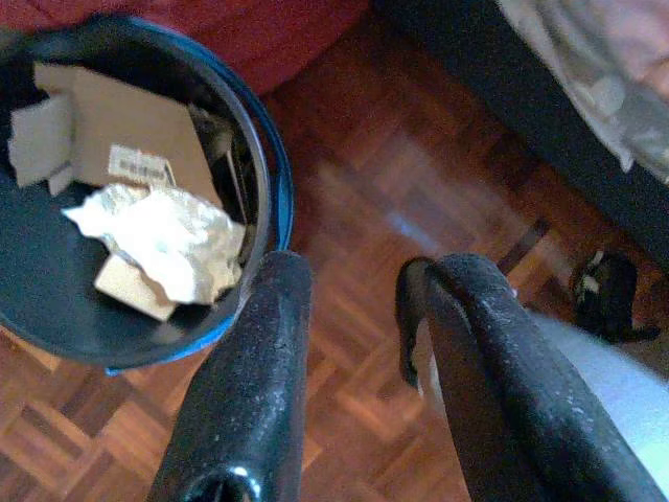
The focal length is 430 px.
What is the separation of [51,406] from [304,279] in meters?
0.79

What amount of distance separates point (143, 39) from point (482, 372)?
1.298 feet

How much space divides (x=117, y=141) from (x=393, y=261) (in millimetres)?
392

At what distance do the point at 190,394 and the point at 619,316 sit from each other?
2.328 ft

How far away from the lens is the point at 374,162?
618 mm

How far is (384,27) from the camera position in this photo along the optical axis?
0.59 metres

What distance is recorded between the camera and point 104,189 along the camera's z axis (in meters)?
0.45

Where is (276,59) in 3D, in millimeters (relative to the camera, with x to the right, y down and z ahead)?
(-69, -224, 489)

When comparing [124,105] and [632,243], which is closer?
[124,105]

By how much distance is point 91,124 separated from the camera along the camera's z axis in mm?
410

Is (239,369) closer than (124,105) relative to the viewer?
Yes

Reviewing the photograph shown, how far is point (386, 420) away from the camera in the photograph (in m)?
0.65

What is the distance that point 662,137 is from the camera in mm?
337

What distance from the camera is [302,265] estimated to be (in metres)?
0.10

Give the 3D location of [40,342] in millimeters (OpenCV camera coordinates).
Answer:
(-259, 81, 366)

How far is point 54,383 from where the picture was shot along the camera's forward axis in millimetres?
682

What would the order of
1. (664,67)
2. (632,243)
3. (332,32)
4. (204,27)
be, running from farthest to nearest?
(632,243) > (332,32) > (204,27) > (664,67)

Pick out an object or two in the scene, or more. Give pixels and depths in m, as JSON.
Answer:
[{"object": "dark wooden parquet floor", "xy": [397, 210], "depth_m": 0.619}, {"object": "round blue bin", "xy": [267, 199], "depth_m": 0.370}]
